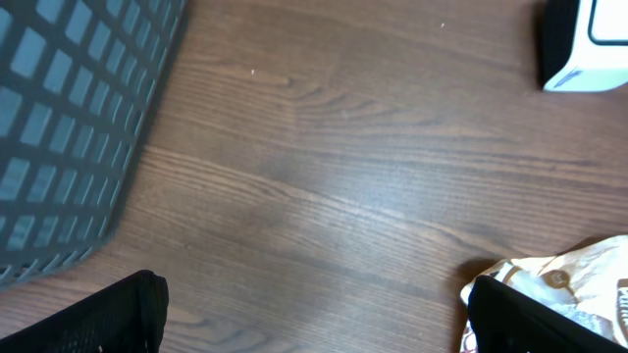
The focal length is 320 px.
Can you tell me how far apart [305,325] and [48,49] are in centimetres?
31.6

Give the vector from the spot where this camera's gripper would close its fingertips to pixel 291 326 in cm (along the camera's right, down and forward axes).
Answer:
(-2.3, 12.5, 24.2)

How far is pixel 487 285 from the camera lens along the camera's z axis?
8.8 centimetres

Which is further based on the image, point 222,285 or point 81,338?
point 222,285

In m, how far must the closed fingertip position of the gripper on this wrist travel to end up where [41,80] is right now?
0.21

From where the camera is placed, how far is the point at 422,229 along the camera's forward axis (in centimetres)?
35.4

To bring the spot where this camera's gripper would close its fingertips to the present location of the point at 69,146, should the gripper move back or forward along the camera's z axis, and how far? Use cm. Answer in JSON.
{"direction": "forward", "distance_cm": 13.2}

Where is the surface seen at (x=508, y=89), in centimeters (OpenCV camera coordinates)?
(23.2, -10.5, 37.9)

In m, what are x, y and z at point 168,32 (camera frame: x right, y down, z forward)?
(-0.152, -0.149, 0.327)

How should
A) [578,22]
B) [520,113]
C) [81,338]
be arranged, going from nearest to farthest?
[81,338]
[578,22]
[520,113]

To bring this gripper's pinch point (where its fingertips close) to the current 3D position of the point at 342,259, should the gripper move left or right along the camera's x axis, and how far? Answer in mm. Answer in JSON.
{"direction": "right", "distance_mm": 32}

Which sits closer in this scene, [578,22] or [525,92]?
[578,22]

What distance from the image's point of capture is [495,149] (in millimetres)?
368

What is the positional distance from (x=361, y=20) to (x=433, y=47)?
94 mm

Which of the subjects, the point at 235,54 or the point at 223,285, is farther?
the point at 235,54

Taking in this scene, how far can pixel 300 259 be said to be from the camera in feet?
1.14

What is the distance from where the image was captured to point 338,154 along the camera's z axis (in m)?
0.36

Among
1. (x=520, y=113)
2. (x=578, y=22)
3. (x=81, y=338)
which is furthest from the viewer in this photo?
(x=520, y=113)

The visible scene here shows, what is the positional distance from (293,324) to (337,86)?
0.27 meters

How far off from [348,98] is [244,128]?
0.13 m

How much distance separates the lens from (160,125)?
367mm

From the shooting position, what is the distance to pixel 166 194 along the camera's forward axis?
1.164ft

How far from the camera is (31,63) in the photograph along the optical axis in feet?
0.60

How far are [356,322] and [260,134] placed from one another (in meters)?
0.23

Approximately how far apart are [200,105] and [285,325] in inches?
10.37

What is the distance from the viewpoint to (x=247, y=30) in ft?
1.27

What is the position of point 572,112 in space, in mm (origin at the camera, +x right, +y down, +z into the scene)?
(307, -77, 376)
